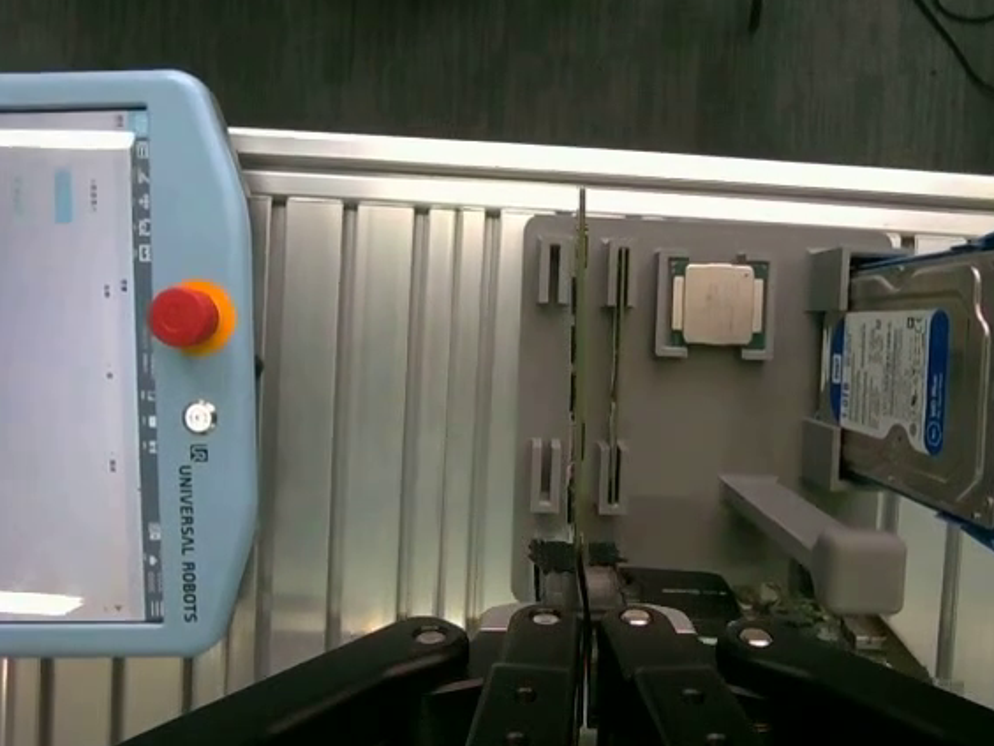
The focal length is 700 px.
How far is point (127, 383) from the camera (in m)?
0.35
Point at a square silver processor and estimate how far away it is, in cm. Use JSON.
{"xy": [719, 305], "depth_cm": 37.5}
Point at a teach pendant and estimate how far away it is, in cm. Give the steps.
Pixel: (90, 374)
Edge pixels: (121, 71), (121, 656)
Span in the image = 656 - 71 = 585 px
Actual span ≈ 29.5 cm
Depth = focal length × actual span / span in the image = 700 × 29.5 / 585 = 35.3 cm
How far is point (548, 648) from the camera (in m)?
0.10
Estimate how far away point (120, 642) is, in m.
0.35
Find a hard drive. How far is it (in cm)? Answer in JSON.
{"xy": [910, 381], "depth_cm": 29.8}
